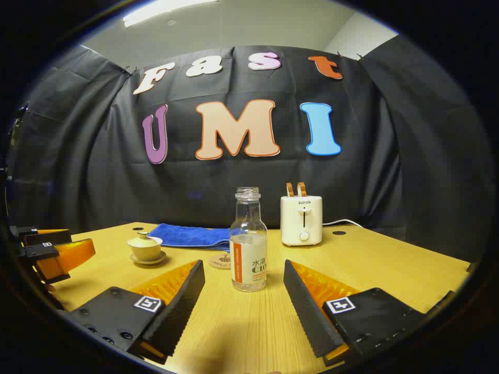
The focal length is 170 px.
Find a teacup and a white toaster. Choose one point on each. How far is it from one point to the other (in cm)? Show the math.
Teacup: pixel (145, 245), depth ≈ 27.8 cm
White toaster: pixel (300, 219), depth ≈ 40.2 cm
Gap across the image ≈ 34.9 cm
Depth gap = 40.2 - 27.8 = 12.4 cm
Distance = sqrt(gap across the image^2 + depth gap^2) = sqrt(34.9^2 + 12.4^2) = 37.0 cm
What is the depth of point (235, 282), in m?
0.208
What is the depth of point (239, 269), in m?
0.200
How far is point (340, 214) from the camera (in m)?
0.575
